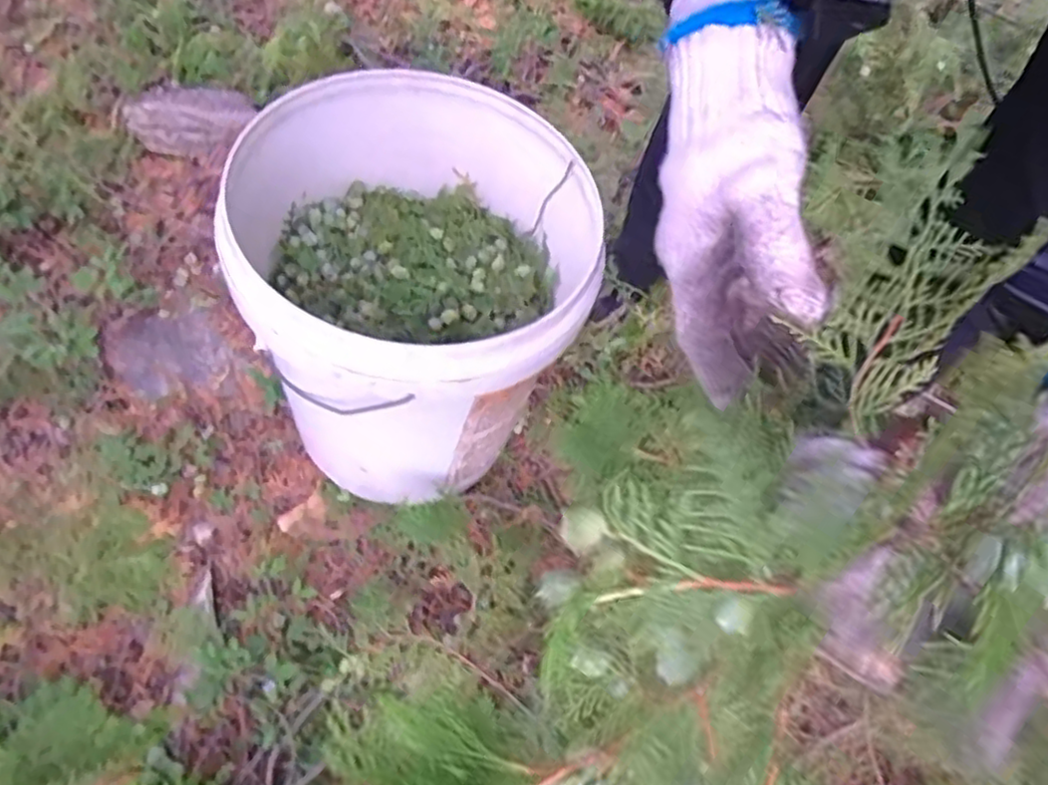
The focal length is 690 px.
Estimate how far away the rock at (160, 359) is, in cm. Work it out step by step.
Opposite edges: (104, 353), (232, 353)
Real size ≈ 15.4 cm
Size in pixels = 232 - 104 = 128 px
Distance from the camera = focal length * real size / size in pixels = 690 * 15.4 / 128 = 83.0 cm
